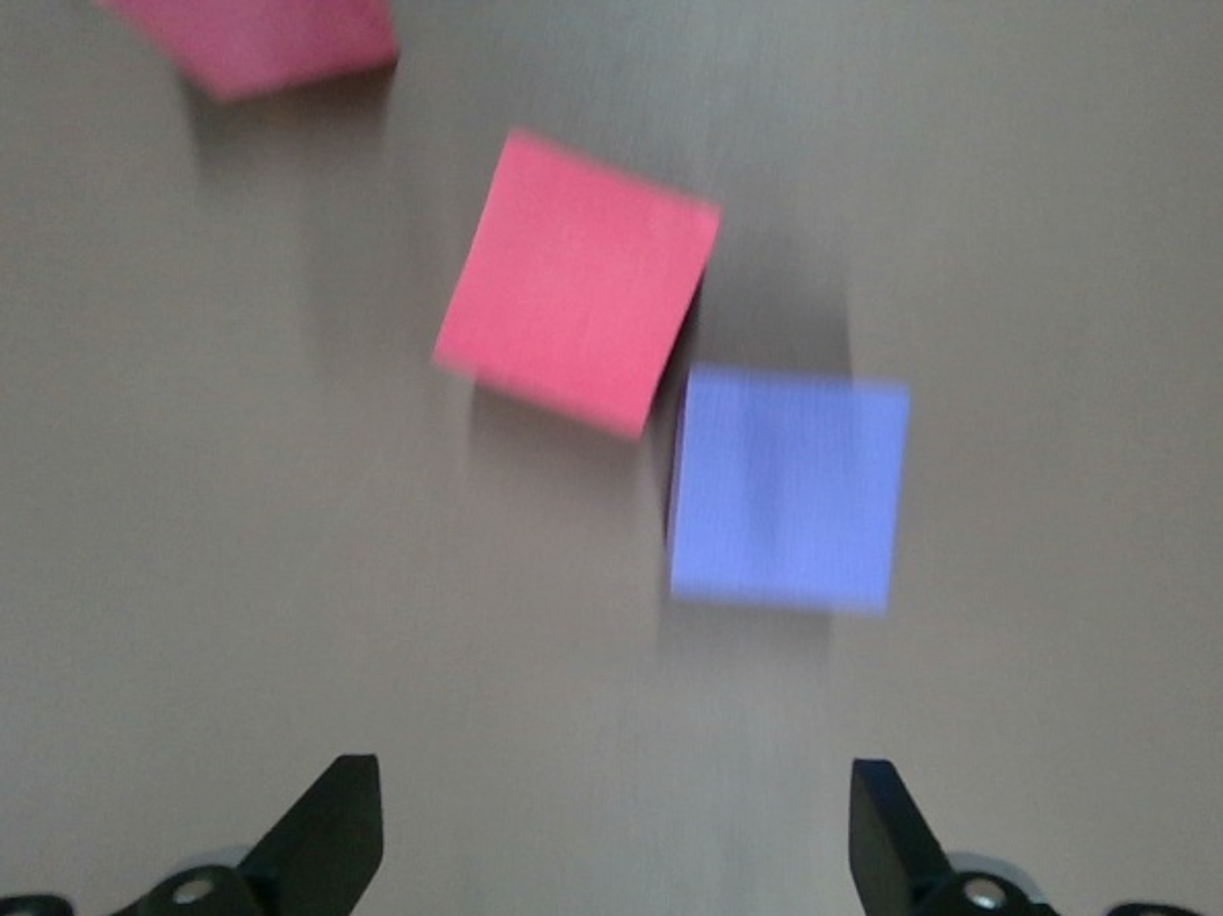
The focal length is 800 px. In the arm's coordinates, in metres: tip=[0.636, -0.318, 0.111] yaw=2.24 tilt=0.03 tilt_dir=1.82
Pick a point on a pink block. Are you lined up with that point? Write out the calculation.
Pink block: pixel (587, 258)
Spot straight below the gripper: (626, 645)
Offset right in the image ≈ -0.006 m
Offset up in the image ≈ 0.122 m
Image right, in the arm's axes = (cos(yaw), sin(yaw)) = (cos(2.24), sin(2.24)) = (-0.620, 0.784)
Image up, in the arm's axes = (-sin(yaw), cos(yaw)) = (-0.784, -0.620)
Move = offset right × image right + offset up × image up = -0.006 × (-0.620, 0.784) + 0.122 × (-0.784, -0.620) = (-0.092, -0.080) m
Goal = tip + move = (0.636, -0.318) + (-0.092, -0.080) = (0.544, -0.398) m
Distance to move = √((-0.092)² + (-0.080)²) = 0.122 m
Lined up (within 0.02 m)? 0.122 ≥ 0.02, so no
